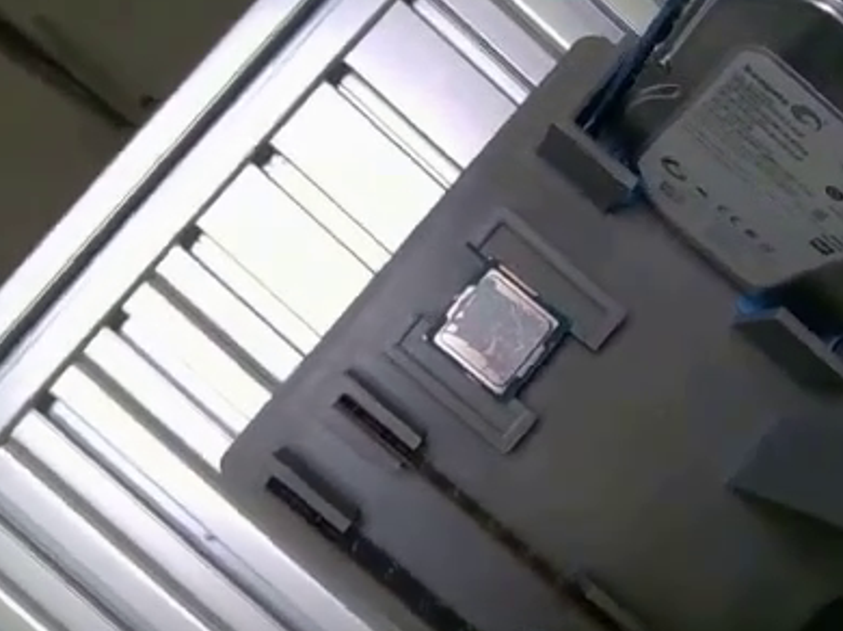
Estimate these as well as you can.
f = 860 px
**Question:** The processor chip at [496, 333] width?
A) 0.035 meters B) 0.025 meters C) 0.017 meters
**Answer:** A) 0.035 meters

